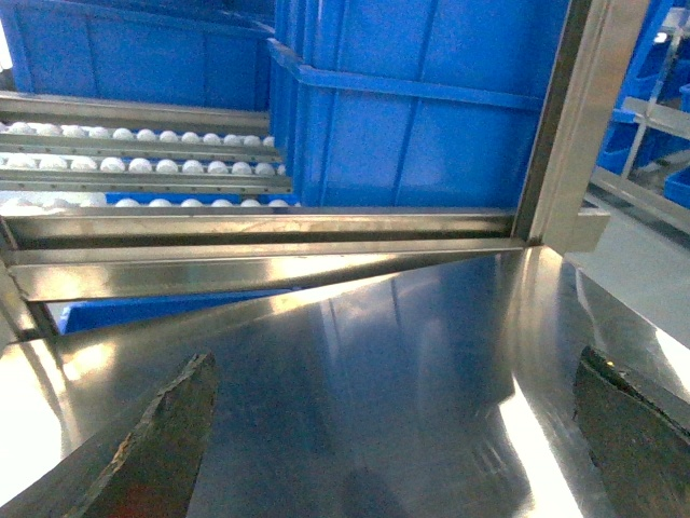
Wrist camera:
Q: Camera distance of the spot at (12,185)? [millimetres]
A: 561 millimetres
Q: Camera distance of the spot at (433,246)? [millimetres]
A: 552 millimetres
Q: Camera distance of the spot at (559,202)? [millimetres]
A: 548 millimetres
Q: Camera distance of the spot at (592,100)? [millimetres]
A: 482 millimetres
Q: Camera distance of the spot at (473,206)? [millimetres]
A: 632 millimetres
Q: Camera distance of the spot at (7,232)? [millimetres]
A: 402 millimetres
